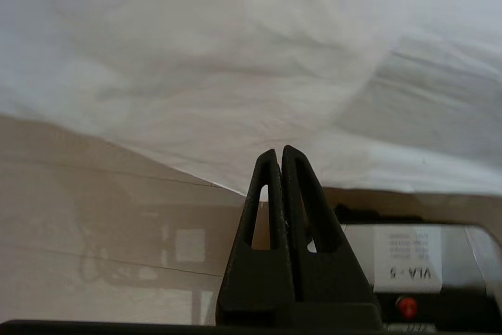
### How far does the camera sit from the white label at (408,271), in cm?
About 45.3 centimetres

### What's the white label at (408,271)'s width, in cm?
About 10.2 centimetres

